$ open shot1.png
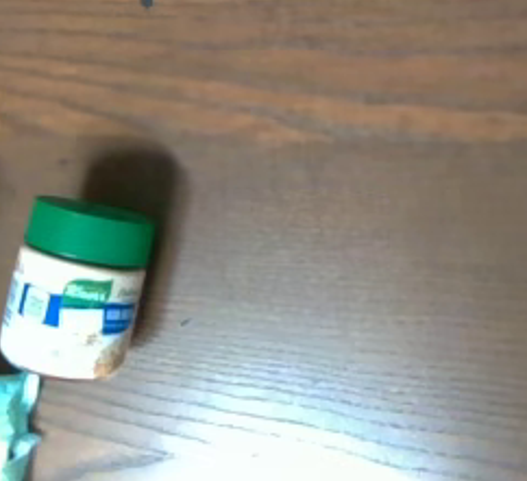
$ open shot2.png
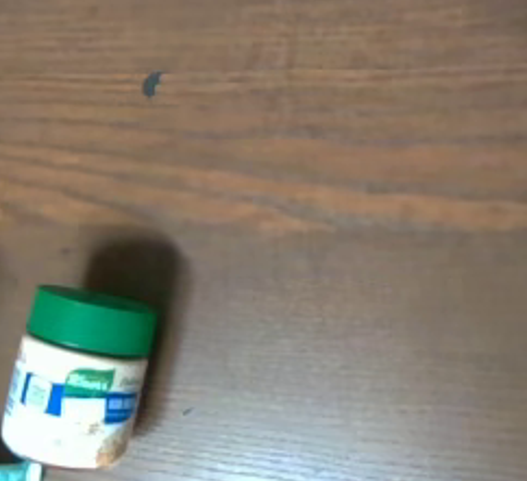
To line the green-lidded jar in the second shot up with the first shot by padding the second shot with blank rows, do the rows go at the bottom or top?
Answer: bottom
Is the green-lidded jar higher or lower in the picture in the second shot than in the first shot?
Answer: lower
